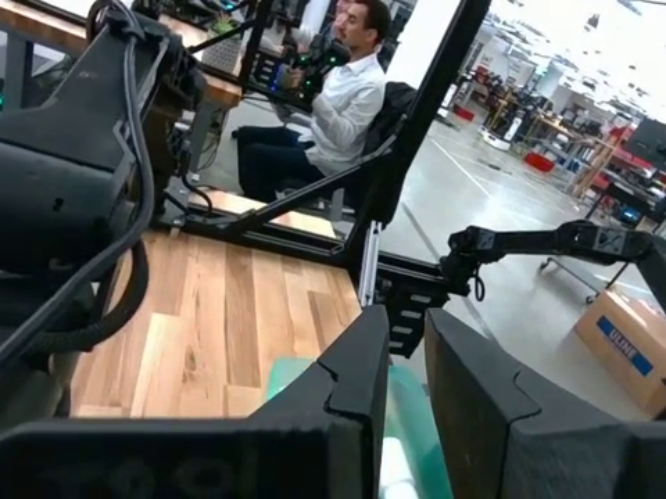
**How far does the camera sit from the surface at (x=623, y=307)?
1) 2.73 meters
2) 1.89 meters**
1)

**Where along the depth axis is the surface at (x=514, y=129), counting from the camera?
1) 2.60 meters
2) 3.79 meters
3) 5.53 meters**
3)

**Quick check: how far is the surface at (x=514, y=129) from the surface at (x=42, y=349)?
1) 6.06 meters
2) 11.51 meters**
1)

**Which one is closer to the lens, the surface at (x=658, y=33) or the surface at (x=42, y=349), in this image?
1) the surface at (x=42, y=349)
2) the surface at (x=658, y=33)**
1)

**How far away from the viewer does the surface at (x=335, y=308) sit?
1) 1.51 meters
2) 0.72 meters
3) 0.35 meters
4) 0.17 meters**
2)

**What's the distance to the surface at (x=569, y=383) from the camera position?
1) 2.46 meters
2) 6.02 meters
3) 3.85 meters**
1)

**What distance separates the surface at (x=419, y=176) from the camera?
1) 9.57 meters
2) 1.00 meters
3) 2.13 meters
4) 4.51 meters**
4)

